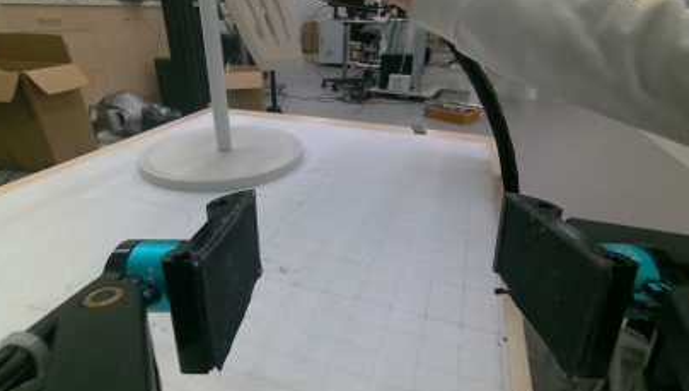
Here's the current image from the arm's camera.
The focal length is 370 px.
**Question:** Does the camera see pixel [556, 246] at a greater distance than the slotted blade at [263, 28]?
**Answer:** No.

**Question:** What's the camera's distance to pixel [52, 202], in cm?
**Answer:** 37.8

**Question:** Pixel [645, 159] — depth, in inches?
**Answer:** 96.2

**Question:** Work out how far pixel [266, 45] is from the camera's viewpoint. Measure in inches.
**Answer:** 13.8

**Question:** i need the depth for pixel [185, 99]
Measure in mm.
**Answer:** 1540

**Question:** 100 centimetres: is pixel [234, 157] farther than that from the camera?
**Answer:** No.

